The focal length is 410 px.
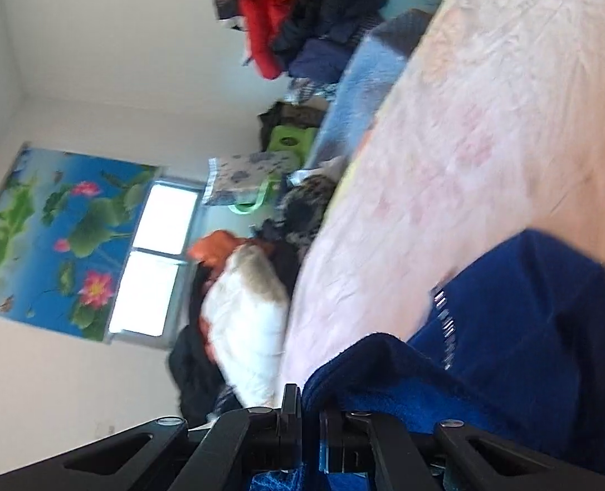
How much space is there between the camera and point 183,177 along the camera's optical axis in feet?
8.695

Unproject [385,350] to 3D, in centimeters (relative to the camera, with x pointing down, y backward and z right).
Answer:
(3.5, -13.4, 2.8)

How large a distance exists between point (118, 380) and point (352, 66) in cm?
200.2

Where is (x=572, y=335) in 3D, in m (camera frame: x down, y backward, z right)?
(0.037, -0.152, 0.120)

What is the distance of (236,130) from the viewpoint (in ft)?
9.598

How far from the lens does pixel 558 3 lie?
0.208m

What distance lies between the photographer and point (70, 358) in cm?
199.6

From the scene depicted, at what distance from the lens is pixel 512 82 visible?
0.261 metres

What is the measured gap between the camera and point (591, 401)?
138mm

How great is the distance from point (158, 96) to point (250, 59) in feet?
3.791

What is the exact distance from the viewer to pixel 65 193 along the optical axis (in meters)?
2.385

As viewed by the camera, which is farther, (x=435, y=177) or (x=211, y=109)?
(x=211, y=109)

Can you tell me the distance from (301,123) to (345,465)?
252.8cm

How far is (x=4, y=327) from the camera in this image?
1.950m

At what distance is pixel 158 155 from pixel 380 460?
113.07 inches

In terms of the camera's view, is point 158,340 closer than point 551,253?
No

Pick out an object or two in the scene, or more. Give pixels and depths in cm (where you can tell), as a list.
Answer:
- white puffer jacket (249, 334): 82.4 cm
- window (154, 268)
- pink bedspread (560, 91): 20.8 cm
- blue garment (520, 334): 17.1 cm

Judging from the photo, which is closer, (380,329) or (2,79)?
(380,329)
